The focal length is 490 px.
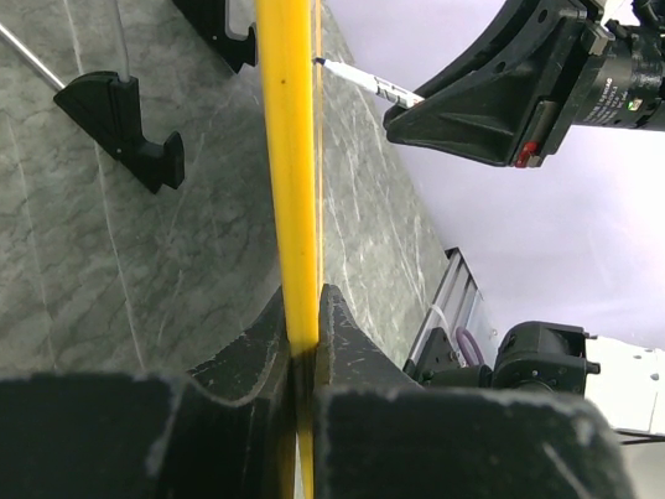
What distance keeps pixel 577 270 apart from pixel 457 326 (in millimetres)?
198

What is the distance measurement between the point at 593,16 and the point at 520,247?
0.460 meters

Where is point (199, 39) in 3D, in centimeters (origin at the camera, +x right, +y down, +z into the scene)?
(-10.0, -15.8, 35.9)

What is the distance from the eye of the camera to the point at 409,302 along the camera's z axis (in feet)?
1.720

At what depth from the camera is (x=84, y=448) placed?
32mm

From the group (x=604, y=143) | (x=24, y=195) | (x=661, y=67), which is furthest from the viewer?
(x=604, y=143)

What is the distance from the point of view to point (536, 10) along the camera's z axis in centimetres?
25.9

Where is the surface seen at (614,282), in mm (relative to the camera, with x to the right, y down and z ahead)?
(382, 45, 650)

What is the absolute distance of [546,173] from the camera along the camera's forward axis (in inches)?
24.34

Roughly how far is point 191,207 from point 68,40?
0.113 metres

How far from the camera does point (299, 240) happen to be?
0.084 meters

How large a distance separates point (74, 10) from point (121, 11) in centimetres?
3.7

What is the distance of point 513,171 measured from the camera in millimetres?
632

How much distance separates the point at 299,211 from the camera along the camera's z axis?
80mm

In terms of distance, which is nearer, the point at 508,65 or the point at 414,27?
the point at 508,65

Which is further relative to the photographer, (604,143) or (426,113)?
(604,143)

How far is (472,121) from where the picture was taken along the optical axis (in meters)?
0.298

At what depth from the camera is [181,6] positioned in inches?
13.64

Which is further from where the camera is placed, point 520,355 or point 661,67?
point 520,355

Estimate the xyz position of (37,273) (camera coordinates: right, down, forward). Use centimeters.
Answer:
(-13.0, 1.0, 21.2)

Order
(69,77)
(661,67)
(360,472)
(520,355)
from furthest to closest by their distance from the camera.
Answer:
(520,355), (661,67), (69,77), (360,472)

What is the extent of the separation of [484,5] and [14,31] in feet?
1.672

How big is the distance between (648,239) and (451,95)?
46.5 cm
